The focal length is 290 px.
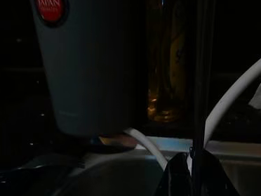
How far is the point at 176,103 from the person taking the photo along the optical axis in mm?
391

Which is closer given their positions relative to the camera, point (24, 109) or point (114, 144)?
point (114, 144)

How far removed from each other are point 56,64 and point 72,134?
3.48 inches

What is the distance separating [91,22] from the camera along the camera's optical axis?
315 millimetres

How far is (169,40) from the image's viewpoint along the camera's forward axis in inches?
14.18

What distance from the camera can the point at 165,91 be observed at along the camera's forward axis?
38.4 cm

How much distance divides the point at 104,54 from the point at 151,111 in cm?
11.1

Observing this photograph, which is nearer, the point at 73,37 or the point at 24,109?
the point at 73,37

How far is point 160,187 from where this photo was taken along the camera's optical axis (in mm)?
82

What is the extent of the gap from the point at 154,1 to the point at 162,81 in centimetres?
9.9

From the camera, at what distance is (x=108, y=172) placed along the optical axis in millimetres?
357

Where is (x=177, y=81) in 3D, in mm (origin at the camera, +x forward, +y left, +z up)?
(381, -64, 23)

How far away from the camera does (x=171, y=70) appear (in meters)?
0.373

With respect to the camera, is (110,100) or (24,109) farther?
(24,109)

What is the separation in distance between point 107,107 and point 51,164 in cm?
9.3

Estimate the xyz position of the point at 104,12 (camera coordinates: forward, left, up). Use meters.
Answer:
(0.315, 0.027, 0.090)

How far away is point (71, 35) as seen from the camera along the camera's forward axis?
1.055ft
